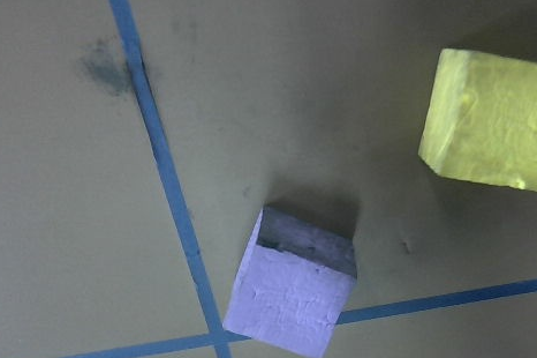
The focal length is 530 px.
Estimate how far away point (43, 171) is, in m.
0.32
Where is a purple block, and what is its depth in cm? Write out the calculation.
Position in the image: (292, 295)
Edge pixels: (269, 343), (316, 226)
Apparent size = sqrt((316 - 269)^2 + (343 - 226)^2) = 126 px
Actual size ≈ 7.7 cm
Depth = focal length * actual size / apparent size = 530 * 7.7 / 126 = 32.4 cm
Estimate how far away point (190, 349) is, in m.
0.37
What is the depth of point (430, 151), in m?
0.30
